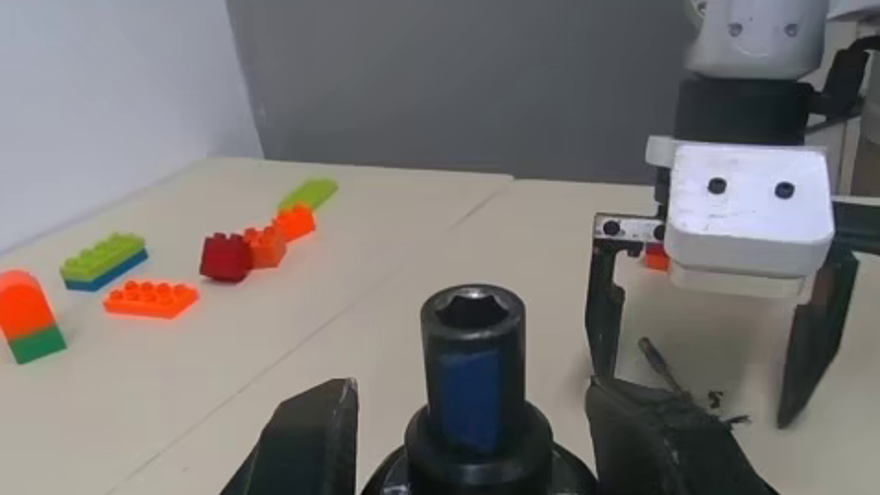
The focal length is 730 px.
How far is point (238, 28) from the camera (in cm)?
79.7
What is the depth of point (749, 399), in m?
0.32
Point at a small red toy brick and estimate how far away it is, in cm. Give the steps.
Location: (225, 261)
Edges: (201, 255), (250, 260)
Apparent span = √((250 − 201)² + (260 − 255)²) = 49 px
True span ≈ 3.4 cm
Depth = focal length × true span ÷ apparent span = 730 × 3.4 ÷ 49 = 50.7 cm
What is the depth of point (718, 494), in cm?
6.6
